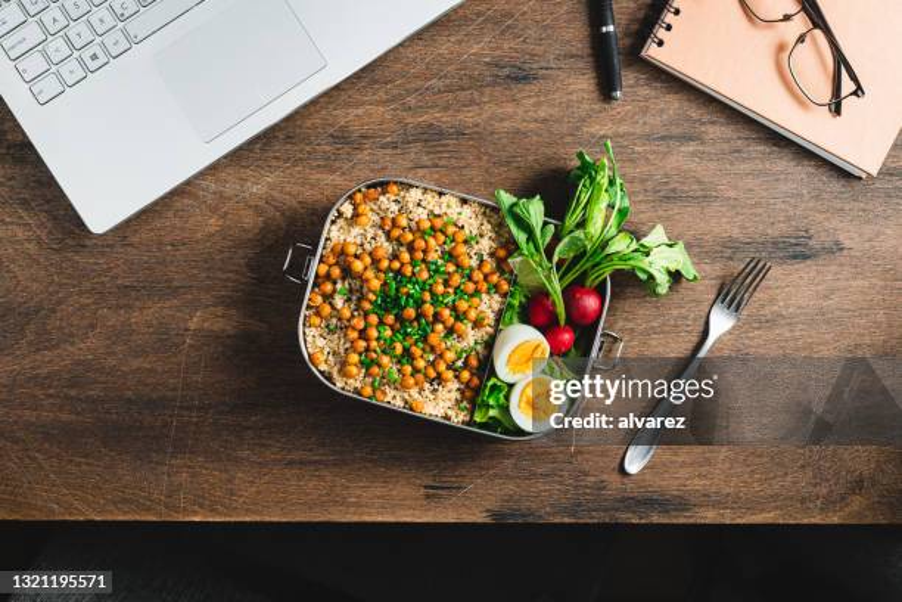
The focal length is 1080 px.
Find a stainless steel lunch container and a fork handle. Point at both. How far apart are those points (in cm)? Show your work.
Stainless steel lunch container: at (311, 257), depth: about 79.2 cm
Fork handle: at (661, 410), depth: about 81.0 cm
Difference across the image: about 28.5 cm
Depth difference = 81.0 - 79.2 = 1.8 cm
Total distance = sqrt(difference across the image^2 + depth difference^2) = sqrt(28.5^2 + 1.8^2) = 28.6 cm
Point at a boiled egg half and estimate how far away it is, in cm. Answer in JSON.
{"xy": [532, 405], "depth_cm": 77.0}
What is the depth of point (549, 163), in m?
0.812
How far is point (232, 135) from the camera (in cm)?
77.5
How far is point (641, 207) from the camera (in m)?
0.814
